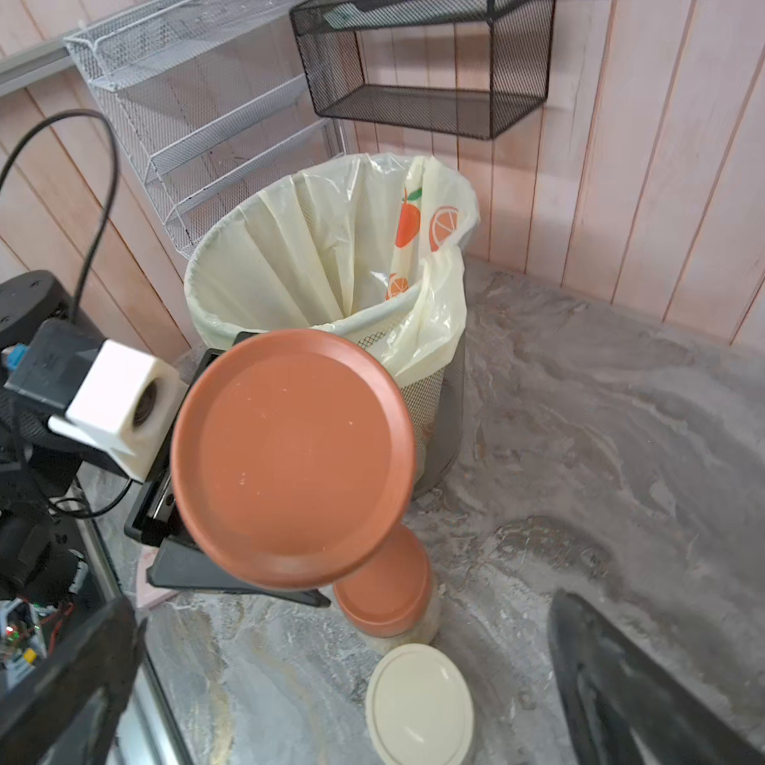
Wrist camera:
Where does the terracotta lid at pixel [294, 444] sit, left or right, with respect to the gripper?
Left
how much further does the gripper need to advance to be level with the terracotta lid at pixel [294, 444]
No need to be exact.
2 inches
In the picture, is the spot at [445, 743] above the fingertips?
No
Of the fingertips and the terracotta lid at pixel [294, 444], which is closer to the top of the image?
The terracotta lid at pixel [294, 444]
